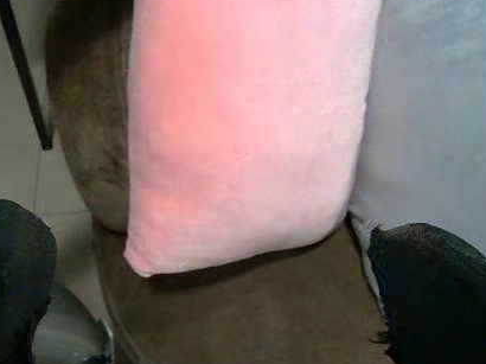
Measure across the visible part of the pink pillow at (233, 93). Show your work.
Physical span ≈ 20.7 cm
Edges: (129, 85), (364, 103)
Span in the image = √((364 − 129)² + (103 − 85)²) = 236 px
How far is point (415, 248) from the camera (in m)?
0.09
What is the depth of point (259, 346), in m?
0.49
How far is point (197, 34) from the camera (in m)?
0.37
